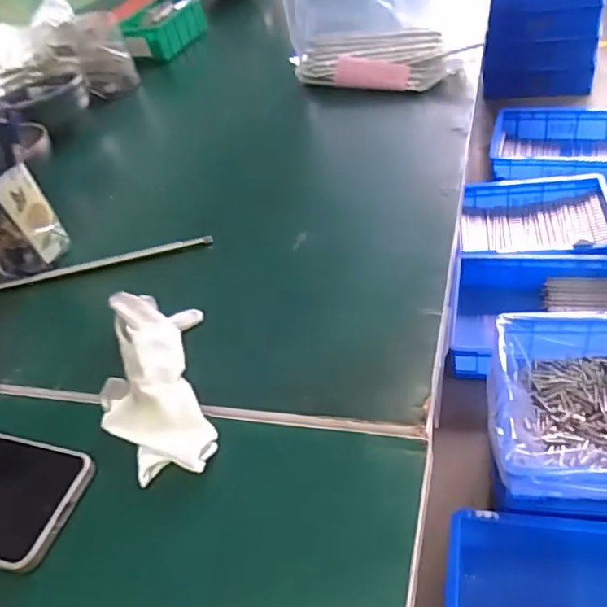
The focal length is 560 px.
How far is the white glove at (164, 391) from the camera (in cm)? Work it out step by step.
Endpoints: (121, 291), (146, 487)
Actual span ≈ 14.7 cm
Apparent span = √((146 - 121)² + (487 - 291)²) = 198 px
Depth = focal length · actual span / apparent span = 560 · 14.7 / 198 = 41.6 cm
